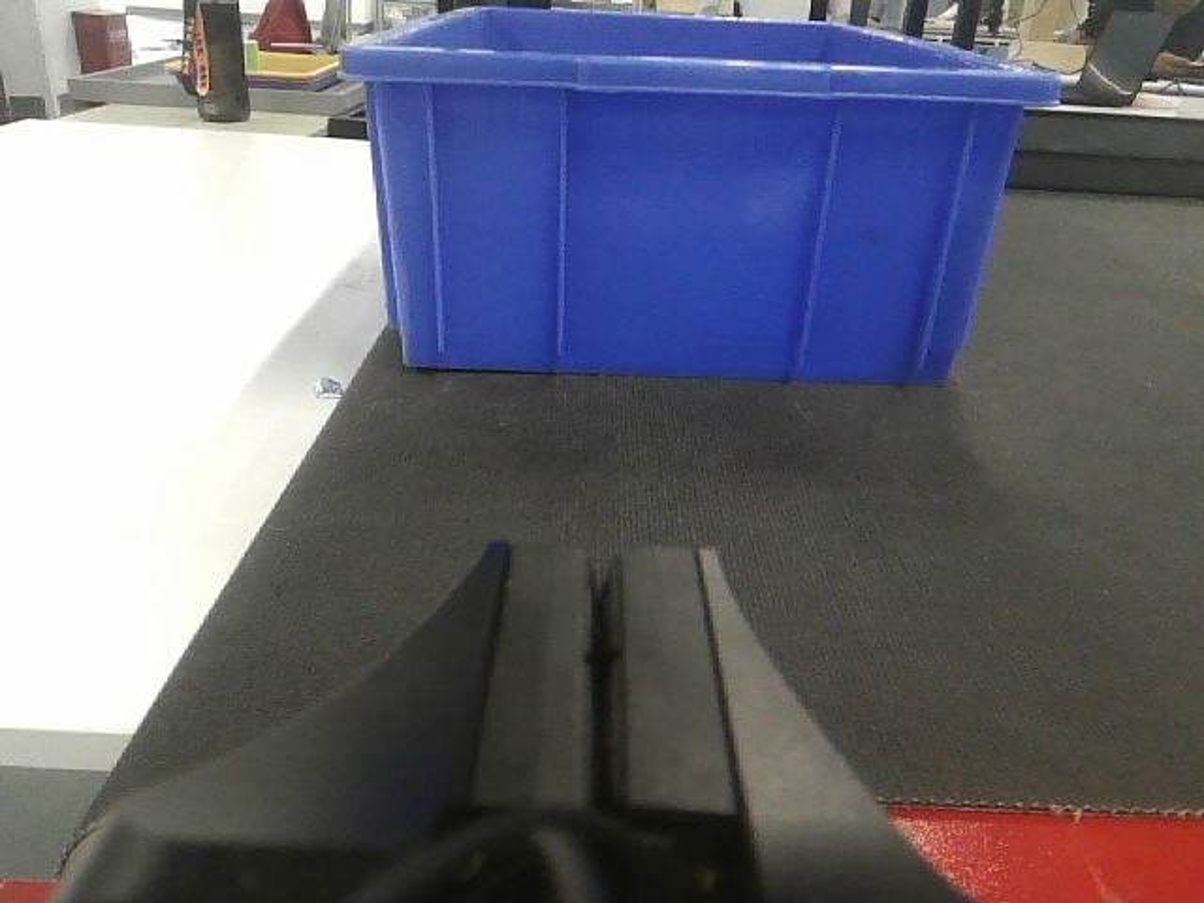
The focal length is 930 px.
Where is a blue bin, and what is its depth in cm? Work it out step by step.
Pixel: (621, 192)
Opposite edges: (376, 184), (998, 206)
Size in pixels = √((998 - 376)² + (206 - 184)²) = 622 px
True size ≈ 32.0 cm
Depth = focal length × true size / size in pixels = 930 × 32.0 / 622 = 47.8 cm
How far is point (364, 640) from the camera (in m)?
0.31
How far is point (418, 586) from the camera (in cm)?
34.1
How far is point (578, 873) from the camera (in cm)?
6.3
